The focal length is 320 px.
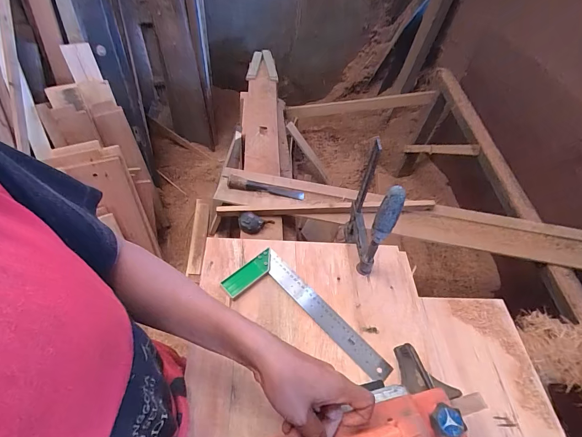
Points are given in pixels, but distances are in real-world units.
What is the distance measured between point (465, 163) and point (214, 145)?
1677mm

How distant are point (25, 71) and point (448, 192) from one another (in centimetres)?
228.0

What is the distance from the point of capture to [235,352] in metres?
0.341

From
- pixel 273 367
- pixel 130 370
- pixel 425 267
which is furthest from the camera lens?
pixel 425 267

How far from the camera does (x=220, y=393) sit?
0.487 m

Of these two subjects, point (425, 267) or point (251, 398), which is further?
point (425, 267)

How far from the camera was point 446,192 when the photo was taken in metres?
2.110

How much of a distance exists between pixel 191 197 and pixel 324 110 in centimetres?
97.1

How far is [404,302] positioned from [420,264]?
4.269 ft

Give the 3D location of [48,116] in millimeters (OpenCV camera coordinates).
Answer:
(-1017, -428, 1300)

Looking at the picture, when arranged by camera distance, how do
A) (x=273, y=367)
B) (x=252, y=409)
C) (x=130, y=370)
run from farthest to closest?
1. (x=252, y=409)
2. (x=273, y=367)
3. (x=130, y=370)

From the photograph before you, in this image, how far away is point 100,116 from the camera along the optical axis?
1368 mm

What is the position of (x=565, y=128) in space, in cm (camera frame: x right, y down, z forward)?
(142.6, -47.1, 176.5)

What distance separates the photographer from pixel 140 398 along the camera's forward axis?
267 mm

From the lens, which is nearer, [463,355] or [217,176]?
[463,355]

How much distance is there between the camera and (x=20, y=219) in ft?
0.671

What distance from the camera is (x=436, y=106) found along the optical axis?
2105 millimetres

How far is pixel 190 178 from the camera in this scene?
2.076 meters

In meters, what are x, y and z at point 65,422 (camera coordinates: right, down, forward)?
(-0.140, 0.127, 0.190)

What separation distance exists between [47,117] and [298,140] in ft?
3.741

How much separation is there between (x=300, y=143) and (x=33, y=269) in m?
1.612

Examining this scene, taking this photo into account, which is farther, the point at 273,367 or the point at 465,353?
the point at 465,353

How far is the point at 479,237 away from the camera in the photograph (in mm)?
1085
